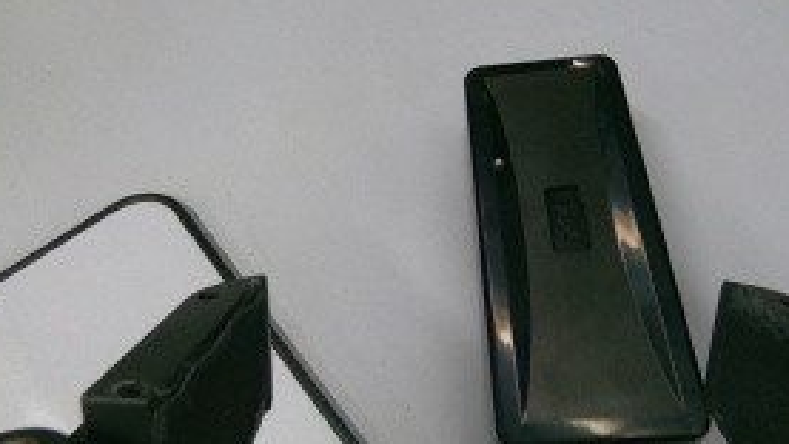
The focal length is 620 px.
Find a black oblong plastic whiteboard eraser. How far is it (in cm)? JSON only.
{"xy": [602, 411], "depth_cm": 14.2}
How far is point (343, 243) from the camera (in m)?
0.205
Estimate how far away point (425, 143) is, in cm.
22.2
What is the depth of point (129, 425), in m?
0.063
